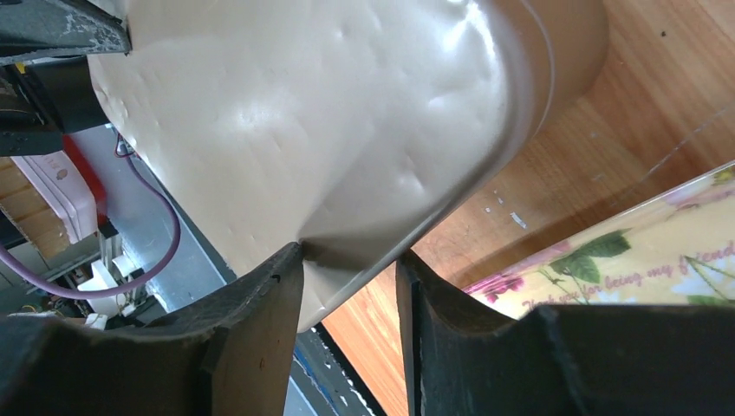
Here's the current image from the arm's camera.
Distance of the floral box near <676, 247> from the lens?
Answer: 115 mm
